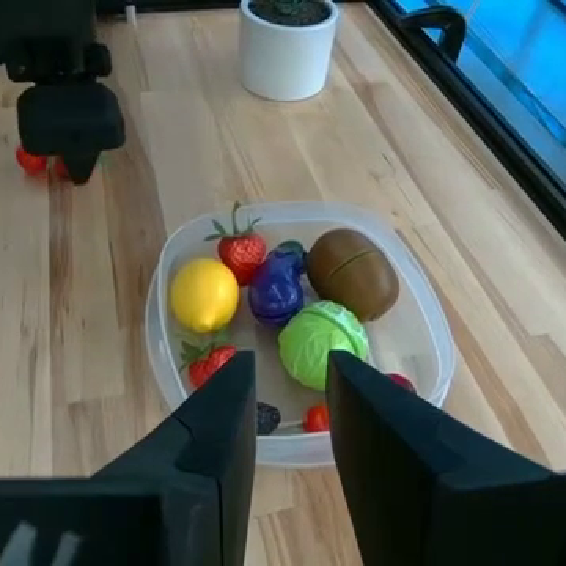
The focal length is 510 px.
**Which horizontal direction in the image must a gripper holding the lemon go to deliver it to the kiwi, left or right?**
right

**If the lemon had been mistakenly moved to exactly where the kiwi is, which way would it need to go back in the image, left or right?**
left

